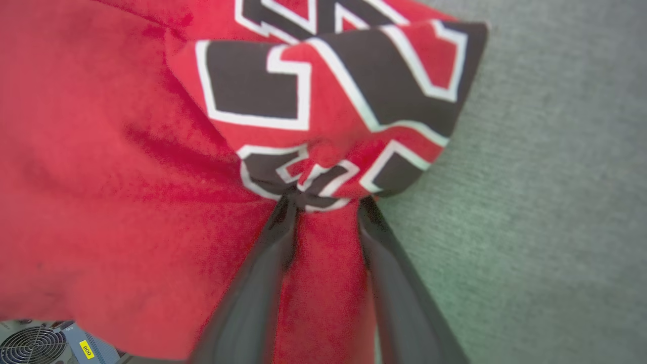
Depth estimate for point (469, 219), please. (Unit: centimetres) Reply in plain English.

Roughly 8.4 cm.

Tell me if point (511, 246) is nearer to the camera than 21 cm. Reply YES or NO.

YES.

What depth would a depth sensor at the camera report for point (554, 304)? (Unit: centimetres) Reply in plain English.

Looks like 8.3 cm.

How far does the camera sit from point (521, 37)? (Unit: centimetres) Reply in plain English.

Looks like 6.8 cm.

